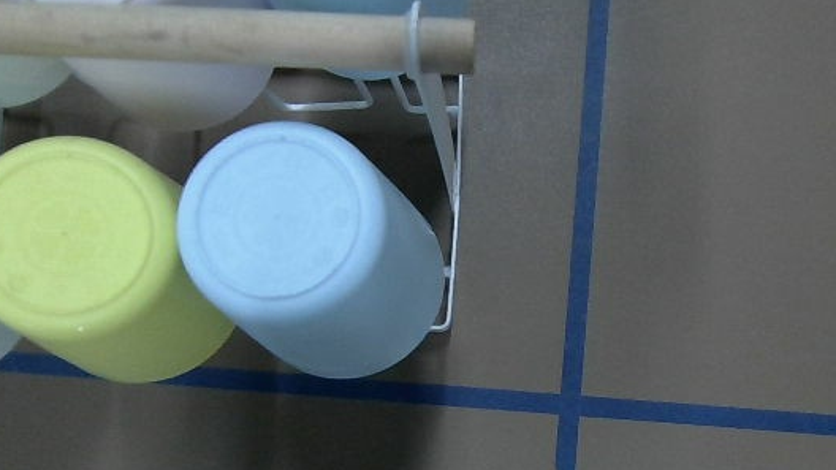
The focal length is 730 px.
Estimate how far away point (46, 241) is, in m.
0.198
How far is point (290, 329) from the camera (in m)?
0.205
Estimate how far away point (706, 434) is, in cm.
34.9
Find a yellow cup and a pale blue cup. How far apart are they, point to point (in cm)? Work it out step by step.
Yellow cup: pixel (81, 253), depth ≈ 19.9 cm
Pale blue cup: pixel (304, 247), depth ≈ 19.7 cm
Gap across the image ≈ 6.1 cm
Depth gap = 19.9 - 19.7 = 0.2 cm
Distance = sqrt(gap across the image^2 + depth gap^2) = sqrt(6.1^2 + 0.2^2) = 6.1 cm
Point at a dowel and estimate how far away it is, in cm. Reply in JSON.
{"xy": [216, 37], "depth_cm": 18.5}
